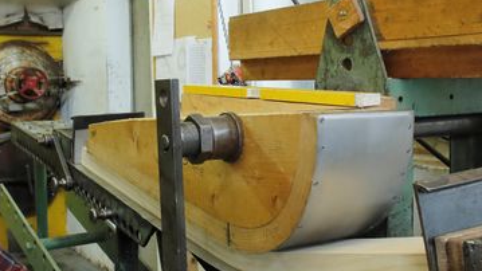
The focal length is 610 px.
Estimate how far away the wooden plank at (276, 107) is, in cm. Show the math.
Edges: (182, 100), (353, 108)
True span ~ 29.7 cm
Apparent span = sqrt((353 - 182)**2 + (108 - 100)**2) = 171 px
Distance from the camera = focal length * true span / apparent span = 610 * 29.7 / 171 = 105.9 cm
